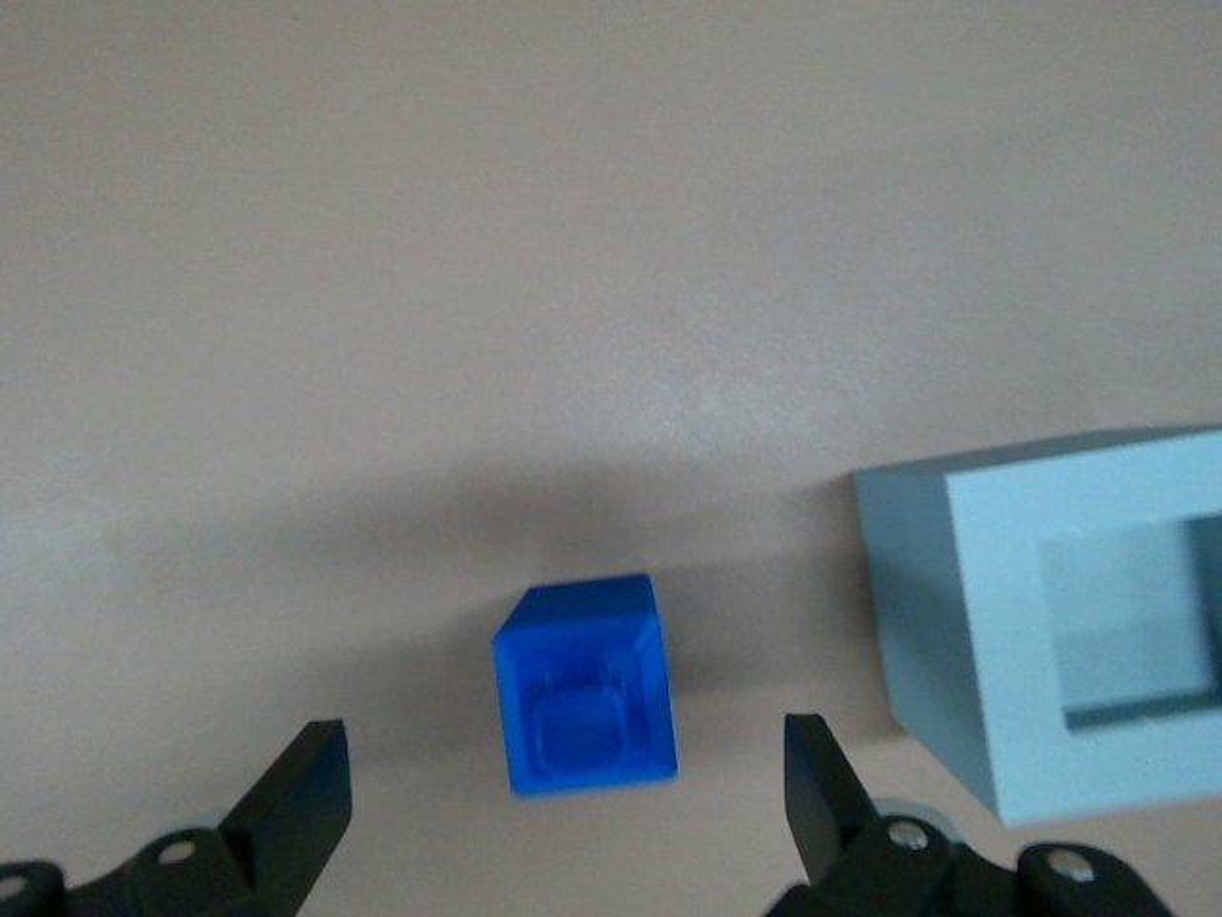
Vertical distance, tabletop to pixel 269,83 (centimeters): 0.0
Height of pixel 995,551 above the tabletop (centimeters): 7.9
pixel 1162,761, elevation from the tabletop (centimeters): 7.7
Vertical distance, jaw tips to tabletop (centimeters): 11.0
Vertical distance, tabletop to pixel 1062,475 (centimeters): 7.9
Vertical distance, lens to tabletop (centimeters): 26.7
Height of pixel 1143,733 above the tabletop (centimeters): 7.8
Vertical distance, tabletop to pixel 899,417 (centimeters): 0.0
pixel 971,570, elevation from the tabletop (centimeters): 7.9
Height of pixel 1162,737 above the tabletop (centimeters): 7.8
